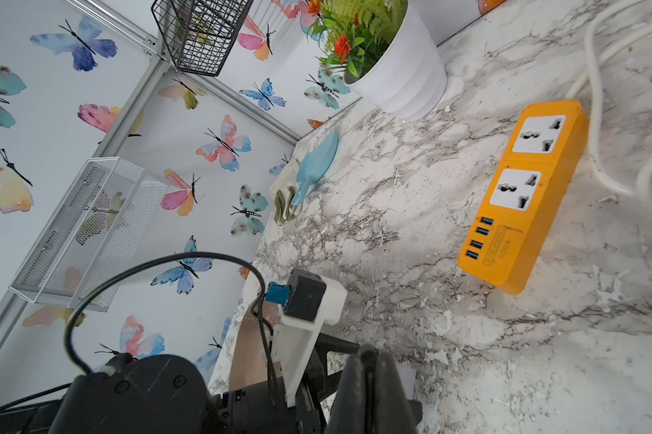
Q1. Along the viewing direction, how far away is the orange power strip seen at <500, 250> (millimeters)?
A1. 223 millimeters.

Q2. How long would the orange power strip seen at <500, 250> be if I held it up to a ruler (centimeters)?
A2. 15.5 centimeters.

